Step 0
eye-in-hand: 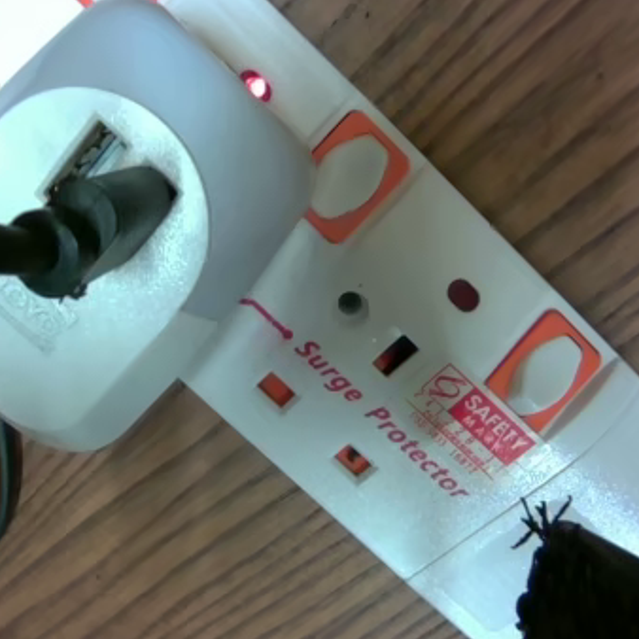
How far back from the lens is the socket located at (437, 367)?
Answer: 11.9 cm
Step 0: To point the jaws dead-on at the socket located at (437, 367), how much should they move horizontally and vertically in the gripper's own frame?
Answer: Right by 3.8 cm, up by 1.4 cm
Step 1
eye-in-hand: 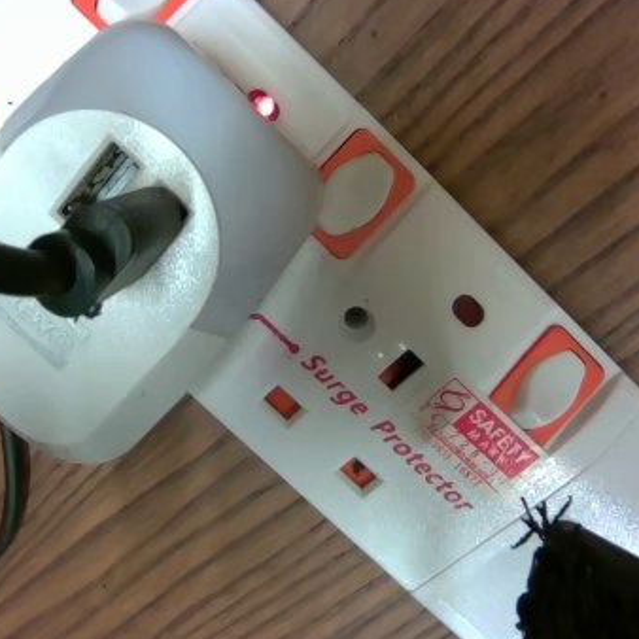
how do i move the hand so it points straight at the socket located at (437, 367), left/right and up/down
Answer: Right by 3.8 cm, up by 1.4 cm
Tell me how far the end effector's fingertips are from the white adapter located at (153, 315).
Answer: 3.9 cm
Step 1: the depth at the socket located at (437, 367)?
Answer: 12.0 cm
